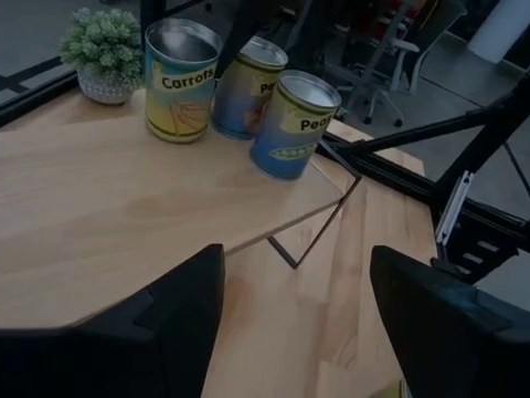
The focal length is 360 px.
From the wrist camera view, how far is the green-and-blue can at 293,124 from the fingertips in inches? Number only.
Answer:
10.4
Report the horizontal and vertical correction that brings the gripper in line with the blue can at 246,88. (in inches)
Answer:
left 1.5 / up 1.5
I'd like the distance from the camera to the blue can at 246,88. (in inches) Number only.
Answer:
15.1
